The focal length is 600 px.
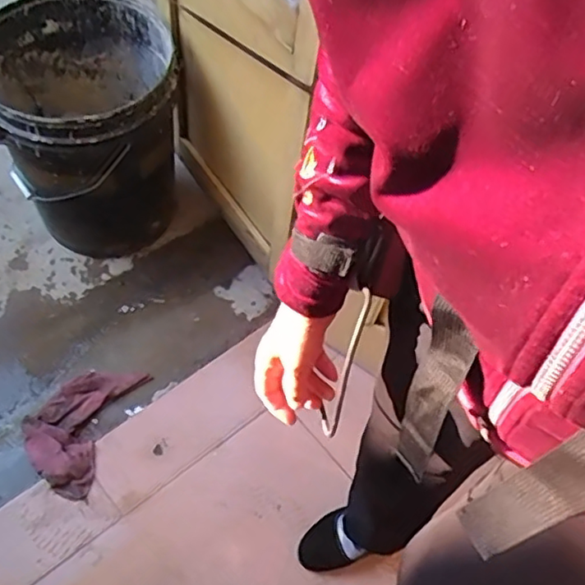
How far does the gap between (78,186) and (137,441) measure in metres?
0.50

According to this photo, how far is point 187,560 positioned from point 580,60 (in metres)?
1.02

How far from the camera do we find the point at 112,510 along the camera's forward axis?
1.04m

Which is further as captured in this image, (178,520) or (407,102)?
(178,520)

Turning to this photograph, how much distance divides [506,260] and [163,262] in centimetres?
130.3

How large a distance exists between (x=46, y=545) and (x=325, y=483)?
1.659 ft

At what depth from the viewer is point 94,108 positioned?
4.833ft

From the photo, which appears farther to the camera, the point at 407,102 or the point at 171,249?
the point at 171,249

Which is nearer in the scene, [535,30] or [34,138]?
[535,30]

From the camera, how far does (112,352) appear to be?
127.6 centimetres

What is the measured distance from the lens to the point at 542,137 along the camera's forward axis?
0.20 m

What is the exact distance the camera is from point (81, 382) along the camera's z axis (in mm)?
1216

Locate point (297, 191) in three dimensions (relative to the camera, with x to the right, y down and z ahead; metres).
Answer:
(0.004, -0.080, 0.493)

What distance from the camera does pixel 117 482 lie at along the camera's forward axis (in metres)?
1.07

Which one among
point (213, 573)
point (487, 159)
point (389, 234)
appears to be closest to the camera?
point (487, 159)

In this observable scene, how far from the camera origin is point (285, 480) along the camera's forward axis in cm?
110.8

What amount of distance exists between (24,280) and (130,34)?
589 mm

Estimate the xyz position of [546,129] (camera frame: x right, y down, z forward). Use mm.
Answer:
(79, -50, 196)

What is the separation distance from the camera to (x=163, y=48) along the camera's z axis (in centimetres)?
123.9

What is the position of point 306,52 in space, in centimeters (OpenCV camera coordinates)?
(1.9, -33.3, 87.2)

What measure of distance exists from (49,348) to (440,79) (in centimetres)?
122.6

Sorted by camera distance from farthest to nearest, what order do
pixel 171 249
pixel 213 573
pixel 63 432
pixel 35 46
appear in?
1. pixel 171 249
2. pixel 35 46
3. pixel 63 432
4. pixel 213 573

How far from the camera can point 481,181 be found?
221 millimetres
